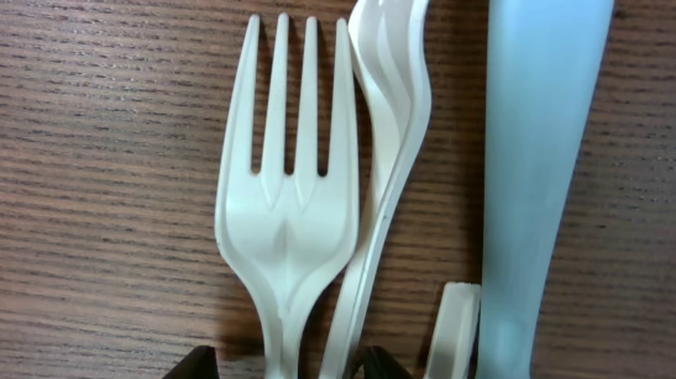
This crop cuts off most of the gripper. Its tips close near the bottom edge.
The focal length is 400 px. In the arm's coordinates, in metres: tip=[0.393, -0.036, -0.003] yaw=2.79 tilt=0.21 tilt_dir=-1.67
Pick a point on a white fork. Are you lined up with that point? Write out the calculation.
White fork: at (286, 215)
Where the gripper would land: (289, 364)
Gap right in the picture ≈ 0.000 m
Gap up in the picture ≈ 0.037 m
Picture right, in the arm's axes = (cos(yaw), sin(yaw)) = (cos(2.79), sin(2.79)) = (-0.939, 0.344)
Picture up, in the arm's axes = (-sin(yaw), cos(yaw)) = (-0.344, -0.939)
Move = gap right * picture right + gap up * picture up = 0.000 * (-0.939, 0.344) + 0.037 * (-0.344, -0.939) = (-0.013, -0.035) m
Goal = tip + move = (0.393, -0.036) + (-0.013, -0.035) = (0.380, -0.071) m
Distance to move = sqrt((-0.013)^2 + (-0.035)^2) = 0.037 m
Lined up (within 0.02 m)? 0.037 >= 0.02, so no
